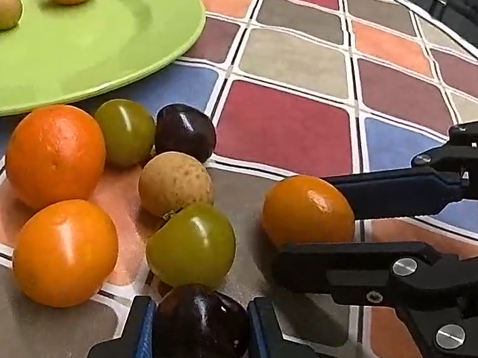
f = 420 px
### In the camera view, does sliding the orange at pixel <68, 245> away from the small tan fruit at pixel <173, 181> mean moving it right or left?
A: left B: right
A: left

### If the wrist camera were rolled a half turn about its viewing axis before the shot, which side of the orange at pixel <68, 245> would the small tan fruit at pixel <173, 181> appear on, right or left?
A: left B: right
A: left

